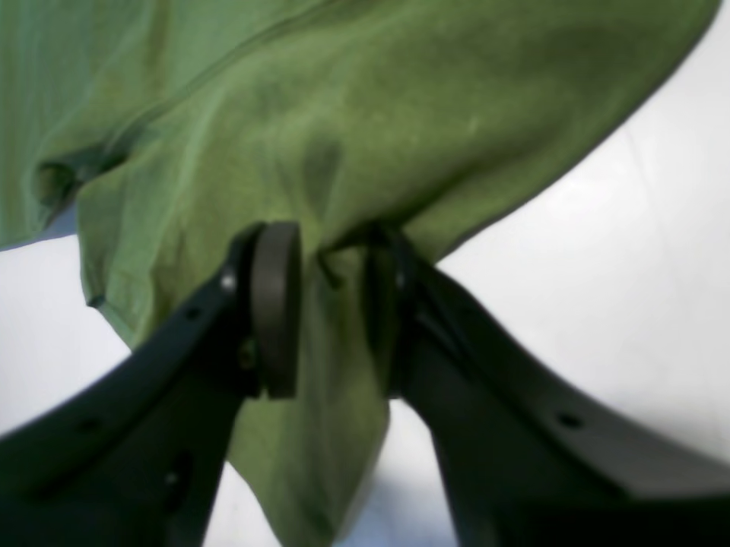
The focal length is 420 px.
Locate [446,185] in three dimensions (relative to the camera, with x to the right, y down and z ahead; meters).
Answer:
(0.019, -0.021, 0.101)

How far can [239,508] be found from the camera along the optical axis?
0.493ft

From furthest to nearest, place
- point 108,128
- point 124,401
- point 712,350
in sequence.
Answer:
point 108,128 > point 712,350 > point 124,401

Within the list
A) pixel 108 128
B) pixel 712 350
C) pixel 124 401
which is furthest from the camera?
pixel 108 128

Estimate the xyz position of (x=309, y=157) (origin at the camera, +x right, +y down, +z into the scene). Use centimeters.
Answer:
(-1.5, -3.1, 11.2)

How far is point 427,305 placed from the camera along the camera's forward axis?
0.09 m

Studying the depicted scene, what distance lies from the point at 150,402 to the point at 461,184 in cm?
7.9

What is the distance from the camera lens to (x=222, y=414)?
0.277 ft

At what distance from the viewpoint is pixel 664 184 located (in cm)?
9.3

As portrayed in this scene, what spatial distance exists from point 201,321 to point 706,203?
104 millimetres

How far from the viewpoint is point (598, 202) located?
9.8 cm

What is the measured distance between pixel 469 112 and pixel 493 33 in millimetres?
21

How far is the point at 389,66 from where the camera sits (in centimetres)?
10.1

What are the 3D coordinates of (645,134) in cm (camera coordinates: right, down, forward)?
(6.0, -3.0, 9.4)

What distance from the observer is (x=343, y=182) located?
104 millimetres

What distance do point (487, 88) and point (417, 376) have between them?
0.07 meters

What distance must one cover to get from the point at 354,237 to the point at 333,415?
0.05 meters

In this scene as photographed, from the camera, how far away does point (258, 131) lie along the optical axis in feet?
0.41

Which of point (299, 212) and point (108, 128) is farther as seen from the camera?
point (108, 128)

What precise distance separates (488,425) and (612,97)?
0.08 m

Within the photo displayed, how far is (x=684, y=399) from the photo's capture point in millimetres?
93

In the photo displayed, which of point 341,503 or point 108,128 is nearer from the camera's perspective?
point 341,503

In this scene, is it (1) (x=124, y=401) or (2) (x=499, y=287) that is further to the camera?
(2) (x=499, y=287)
